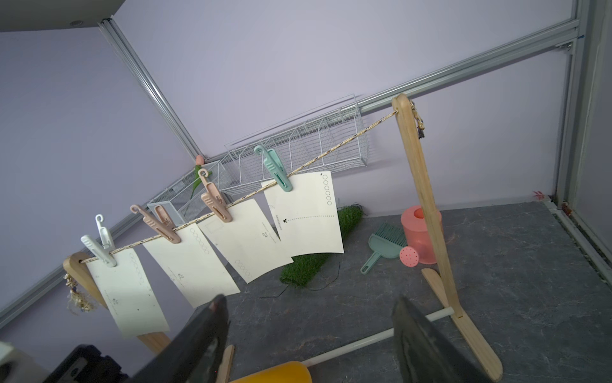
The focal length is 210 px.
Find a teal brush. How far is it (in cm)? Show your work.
Position in the image: (387, 242)
Endpoints: (369, 238), (389, 258)
Apparent size = √((389 − 369)² + (258 − 238)²) = 28 px
True size ≈ 9.2 cm
Depth = focal length × true size ÷ apparent size = 210 × 9.2 ÷ 28 = 69.0 cm
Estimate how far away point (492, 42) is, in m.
0.454
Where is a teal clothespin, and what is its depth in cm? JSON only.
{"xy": [273, 162], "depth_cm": 27.2}
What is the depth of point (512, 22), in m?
0.427
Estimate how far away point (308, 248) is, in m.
0.354
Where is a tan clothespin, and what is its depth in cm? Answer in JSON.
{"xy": [213, 200], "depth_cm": 28.6}
